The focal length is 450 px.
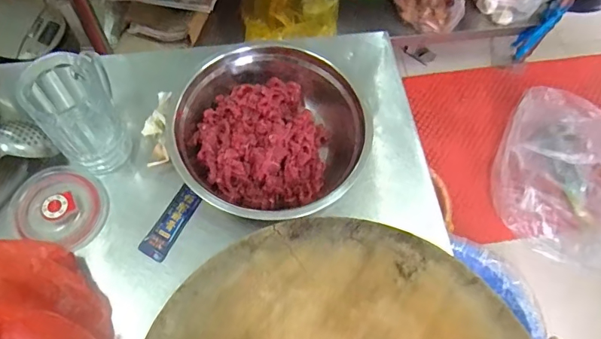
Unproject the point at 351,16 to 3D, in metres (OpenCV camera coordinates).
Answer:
(0.175, -0.535, 1.582)

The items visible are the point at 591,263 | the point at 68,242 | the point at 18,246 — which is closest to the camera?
the point at 18,246

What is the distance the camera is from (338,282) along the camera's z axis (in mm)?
445

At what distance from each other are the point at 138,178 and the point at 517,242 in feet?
3.867

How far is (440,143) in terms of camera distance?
148.9cm

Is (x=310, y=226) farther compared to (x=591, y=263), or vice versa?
(x=591, y=263)

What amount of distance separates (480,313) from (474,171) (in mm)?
1084

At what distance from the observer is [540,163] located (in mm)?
1443

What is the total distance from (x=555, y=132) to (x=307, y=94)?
3.659 feet

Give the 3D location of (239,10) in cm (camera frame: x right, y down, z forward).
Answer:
(-20.6, -52.8, 148.6)

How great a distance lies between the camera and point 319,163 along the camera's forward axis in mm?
501

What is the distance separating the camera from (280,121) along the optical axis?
50.3 cm

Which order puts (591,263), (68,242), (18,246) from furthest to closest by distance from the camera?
(591,263) → (68,242) → (18,246)

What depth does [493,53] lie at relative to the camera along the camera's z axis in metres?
1.636

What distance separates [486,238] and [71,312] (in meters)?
1.222

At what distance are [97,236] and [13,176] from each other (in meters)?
0.123

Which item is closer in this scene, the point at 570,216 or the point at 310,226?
the point at 310,226

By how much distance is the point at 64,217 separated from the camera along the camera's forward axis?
481 millimetres

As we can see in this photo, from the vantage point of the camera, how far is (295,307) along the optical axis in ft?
1.434

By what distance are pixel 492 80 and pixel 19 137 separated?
1.524 metres

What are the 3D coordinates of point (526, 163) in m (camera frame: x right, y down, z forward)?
(0.698, -0.018, 1.448)

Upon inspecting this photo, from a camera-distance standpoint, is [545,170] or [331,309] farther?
[545,170]

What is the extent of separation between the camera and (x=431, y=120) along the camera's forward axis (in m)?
1.520
